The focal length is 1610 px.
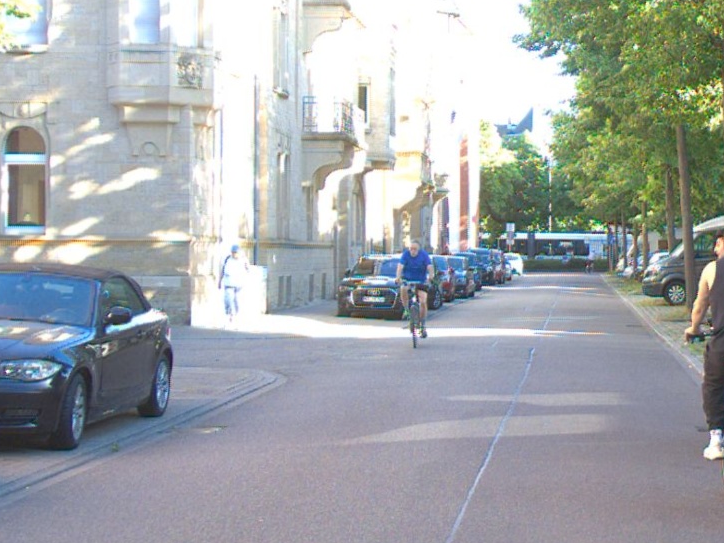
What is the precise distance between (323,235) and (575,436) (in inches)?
1383

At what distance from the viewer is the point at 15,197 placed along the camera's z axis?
3482 cm

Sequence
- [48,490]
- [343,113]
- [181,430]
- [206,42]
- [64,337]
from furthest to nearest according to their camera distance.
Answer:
[343,113]
[206,42]
[181,430]
[64,337]
[48,490]

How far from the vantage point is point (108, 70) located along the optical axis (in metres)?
33.8

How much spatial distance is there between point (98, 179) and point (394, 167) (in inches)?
919

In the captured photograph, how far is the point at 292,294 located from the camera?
141ft

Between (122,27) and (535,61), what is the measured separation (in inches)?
452

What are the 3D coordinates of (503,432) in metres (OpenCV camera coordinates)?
(1.26, 1.37, 14.44)

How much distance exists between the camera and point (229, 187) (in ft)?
123

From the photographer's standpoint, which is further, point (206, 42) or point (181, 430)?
point (206, 42)

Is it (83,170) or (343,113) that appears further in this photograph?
(343,113)

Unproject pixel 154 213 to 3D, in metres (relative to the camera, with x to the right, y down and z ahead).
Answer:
(-4.15, -1.12, 33.73)

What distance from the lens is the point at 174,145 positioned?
33.7 metres

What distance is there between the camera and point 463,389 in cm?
1866

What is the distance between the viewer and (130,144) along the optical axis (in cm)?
3378

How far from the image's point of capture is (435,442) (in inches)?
531

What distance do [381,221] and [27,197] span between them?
27257 mm

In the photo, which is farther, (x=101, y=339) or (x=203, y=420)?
(x=203, y=420)

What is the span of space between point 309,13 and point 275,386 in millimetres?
26322

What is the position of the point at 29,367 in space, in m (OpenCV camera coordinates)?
(-2.61, 0.72, 13.42)

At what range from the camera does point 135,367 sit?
15171 millimetres

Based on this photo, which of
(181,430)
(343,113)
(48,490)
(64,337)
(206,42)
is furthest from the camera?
(343,113)

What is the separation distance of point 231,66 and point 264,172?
3876mm
